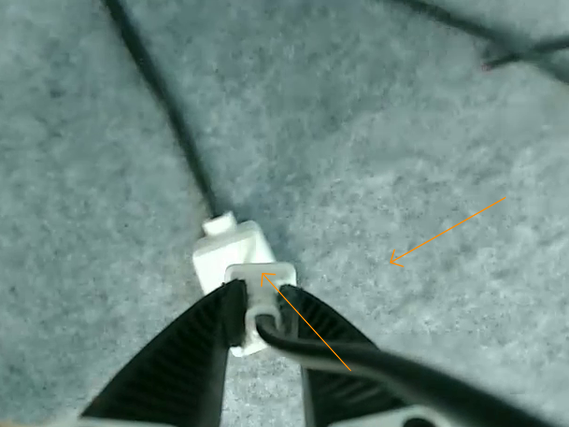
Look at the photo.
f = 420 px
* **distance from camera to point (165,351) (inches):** 3.8
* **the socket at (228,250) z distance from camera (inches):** 6.3
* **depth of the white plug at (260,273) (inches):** 5.3
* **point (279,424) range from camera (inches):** 8.1
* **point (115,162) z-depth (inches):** 6.3
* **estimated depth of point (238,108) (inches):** 6.4
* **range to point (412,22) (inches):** 6.4
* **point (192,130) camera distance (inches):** 6.4
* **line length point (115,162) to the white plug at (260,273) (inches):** 2.8
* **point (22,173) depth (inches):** 6.2
